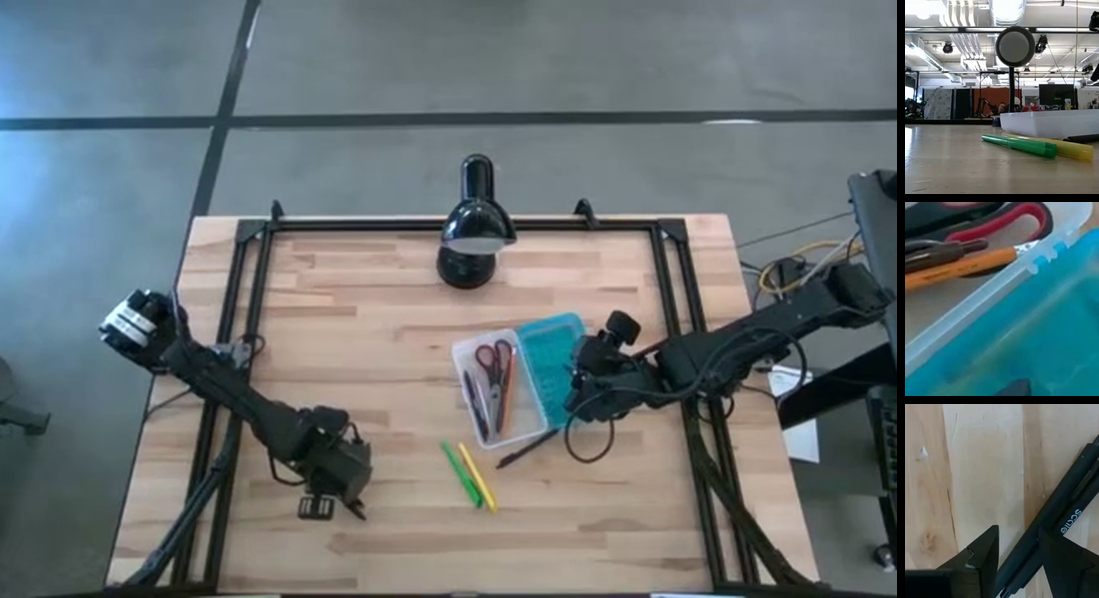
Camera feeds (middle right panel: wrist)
From the viewpoint of this photo, the spot at (916, 347) is 7.1 inches away.
The camera sees the spot at (1047, 291) at a depth of 9.1 inches.
Of the two, the spot at (971, 375) and the spot at (936, 331), the one nearest the camera is the spot at (936, 331).
The direct distance between the spot at (910, 379) and the spot at (971, 375) works out to 1.2 inches.
The spot at (1055, 304) has a depth from the camera of 9.2 inches.
The distance of the spot at (936, 331) from the spot at (916, 347) is about 0.4 inches.
The z-distance from the camera to the spot at (910, 379) is 7.7 inches.
